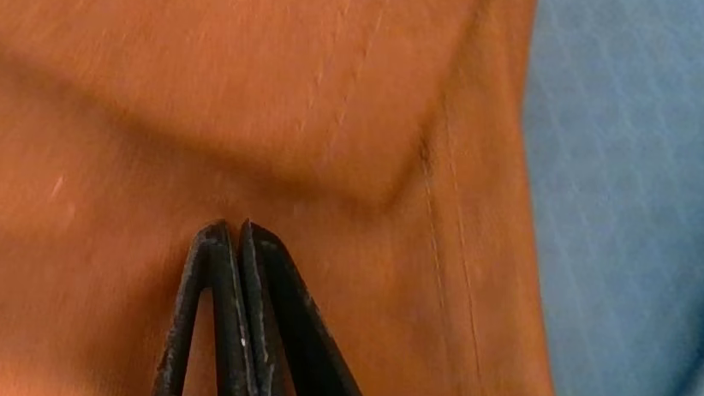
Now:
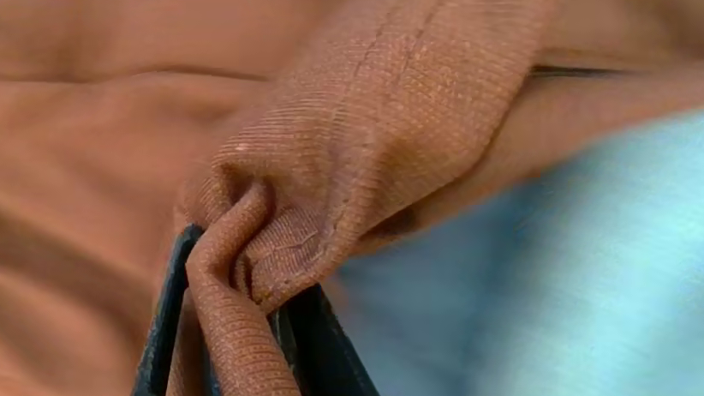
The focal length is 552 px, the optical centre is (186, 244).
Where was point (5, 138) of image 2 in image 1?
out of view
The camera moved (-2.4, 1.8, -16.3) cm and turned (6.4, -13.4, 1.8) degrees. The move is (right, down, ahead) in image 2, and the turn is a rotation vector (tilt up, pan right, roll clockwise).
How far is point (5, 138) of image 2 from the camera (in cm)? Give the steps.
In image 1: out of view, so can't triangulate
Depth by eye ≈ 27.4 cm
